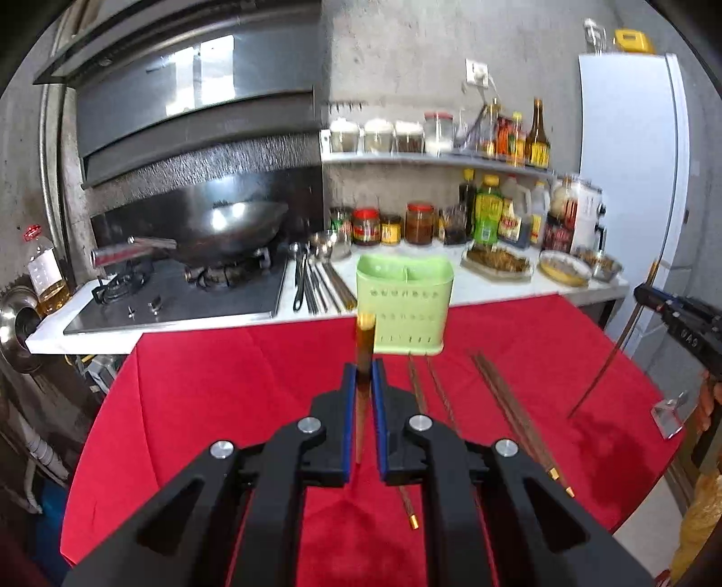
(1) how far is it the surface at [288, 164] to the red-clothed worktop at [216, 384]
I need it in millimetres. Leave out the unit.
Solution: 661
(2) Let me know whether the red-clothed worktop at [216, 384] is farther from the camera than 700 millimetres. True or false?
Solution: False
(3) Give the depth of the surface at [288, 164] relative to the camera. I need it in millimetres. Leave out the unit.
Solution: 747
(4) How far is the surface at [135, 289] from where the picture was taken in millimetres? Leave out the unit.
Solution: 622
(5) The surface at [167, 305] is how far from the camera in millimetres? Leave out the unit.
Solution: 555
